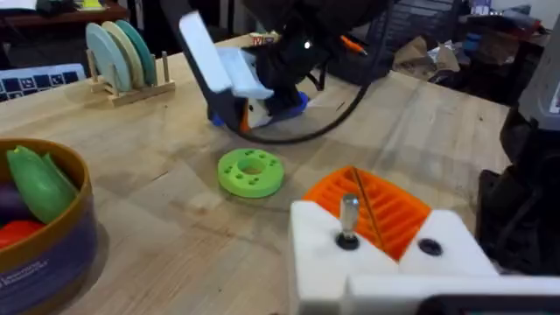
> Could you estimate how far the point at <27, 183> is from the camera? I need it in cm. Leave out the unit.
26.1
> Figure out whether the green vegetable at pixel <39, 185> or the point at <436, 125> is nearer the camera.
green vegetable at pixel <39, 185>
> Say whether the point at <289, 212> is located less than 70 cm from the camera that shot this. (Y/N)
Y
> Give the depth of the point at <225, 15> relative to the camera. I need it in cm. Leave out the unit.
280.8
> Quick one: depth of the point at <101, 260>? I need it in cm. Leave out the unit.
30.8
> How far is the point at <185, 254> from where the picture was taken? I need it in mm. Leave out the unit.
327
